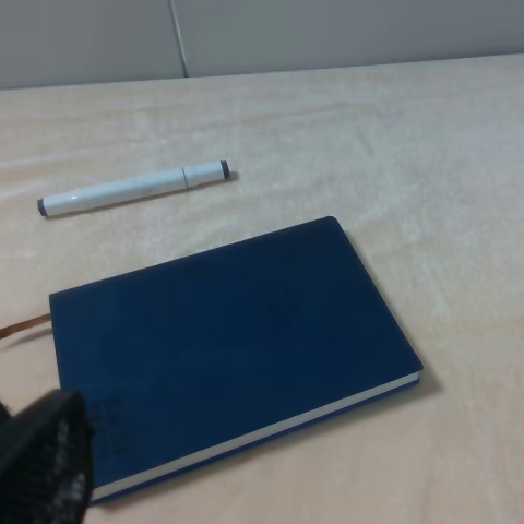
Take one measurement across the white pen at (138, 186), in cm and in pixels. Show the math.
Actual span ≈ 14.8 cm
Opposite edges: (38, 208), (228, 168)
Span in the image = √((228 - 38)² + (208 - 168)²) = 194 px
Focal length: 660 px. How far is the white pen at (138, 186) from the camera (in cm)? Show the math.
Distance = focal length × actual span / span in the image = 660 × 14.8 / 194 = 50.4 cm
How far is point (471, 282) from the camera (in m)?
0.47
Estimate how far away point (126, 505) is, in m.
0.37
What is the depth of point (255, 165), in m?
0.56
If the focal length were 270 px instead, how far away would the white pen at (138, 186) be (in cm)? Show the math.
Distance = focal length × actual span / span in the image = 270 × 14.8 / 194 = 20.6 cm
